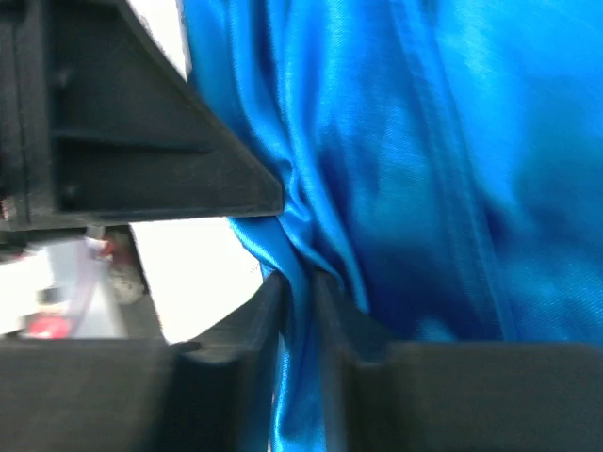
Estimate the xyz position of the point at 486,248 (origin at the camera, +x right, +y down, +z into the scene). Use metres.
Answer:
(0.052, 0.005, 0.103)

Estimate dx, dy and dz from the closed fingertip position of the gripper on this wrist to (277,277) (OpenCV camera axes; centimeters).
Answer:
(-0.7, -0.2, -1.8)

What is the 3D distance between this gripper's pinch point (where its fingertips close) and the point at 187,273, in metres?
0.134

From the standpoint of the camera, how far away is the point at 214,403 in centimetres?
4.8

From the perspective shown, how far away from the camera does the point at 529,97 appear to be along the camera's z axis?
9.2 centimetres

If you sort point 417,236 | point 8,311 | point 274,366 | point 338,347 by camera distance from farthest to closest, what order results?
1. point 8,311
2. point 417,236
3. point 274,366
4. point 338,347

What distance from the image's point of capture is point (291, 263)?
142 mm

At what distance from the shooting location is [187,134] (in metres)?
0.124

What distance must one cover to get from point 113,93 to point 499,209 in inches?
4.60

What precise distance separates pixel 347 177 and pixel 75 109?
0.282ft

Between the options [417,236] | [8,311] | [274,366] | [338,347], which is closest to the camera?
[338,347]

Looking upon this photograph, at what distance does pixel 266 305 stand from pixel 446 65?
0.277 feet

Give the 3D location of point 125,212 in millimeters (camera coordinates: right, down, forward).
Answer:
(-53, -5, 110)

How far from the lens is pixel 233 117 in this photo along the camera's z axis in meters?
0.147

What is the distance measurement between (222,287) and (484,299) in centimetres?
15.6

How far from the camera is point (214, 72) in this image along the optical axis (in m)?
0.148

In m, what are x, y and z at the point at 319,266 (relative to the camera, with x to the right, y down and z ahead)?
(0.007, 0.013, 0.138)

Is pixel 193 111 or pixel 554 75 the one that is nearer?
pixel 554 75

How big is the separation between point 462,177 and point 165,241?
0.227m

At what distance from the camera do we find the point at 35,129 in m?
0.092

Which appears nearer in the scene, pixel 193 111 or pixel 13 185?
pixel 13 185

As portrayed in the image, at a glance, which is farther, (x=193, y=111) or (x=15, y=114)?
(x=193, y=111)

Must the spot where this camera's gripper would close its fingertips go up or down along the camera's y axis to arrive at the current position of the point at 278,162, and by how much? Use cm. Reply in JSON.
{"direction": "up", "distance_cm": 4.5}

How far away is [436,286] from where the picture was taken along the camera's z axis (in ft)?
0.376

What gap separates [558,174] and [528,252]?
21 millimetres

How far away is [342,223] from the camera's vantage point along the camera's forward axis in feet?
0.439

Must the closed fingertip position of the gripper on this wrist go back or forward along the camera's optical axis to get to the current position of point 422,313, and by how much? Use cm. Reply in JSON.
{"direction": "back", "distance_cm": 2.9}
